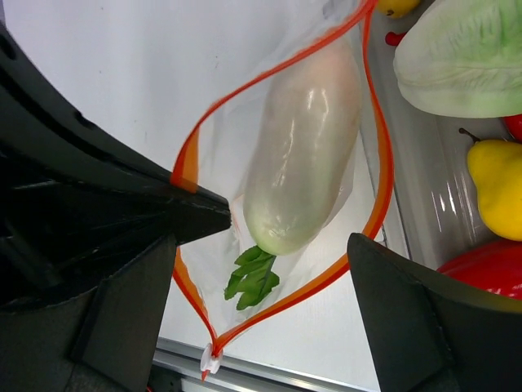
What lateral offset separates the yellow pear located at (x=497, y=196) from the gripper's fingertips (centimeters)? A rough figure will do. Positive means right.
+18

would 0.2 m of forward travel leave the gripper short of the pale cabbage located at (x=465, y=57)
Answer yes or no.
no

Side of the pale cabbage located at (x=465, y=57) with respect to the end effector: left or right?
right

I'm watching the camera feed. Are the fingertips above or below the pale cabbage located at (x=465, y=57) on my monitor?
below

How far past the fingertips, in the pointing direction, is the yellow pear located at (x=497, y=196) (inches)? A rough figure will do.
3

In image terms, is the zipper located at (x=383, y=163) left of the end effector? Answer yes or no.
no

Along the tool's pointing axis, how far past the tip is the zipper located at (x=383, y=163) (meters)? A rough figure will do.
0.16

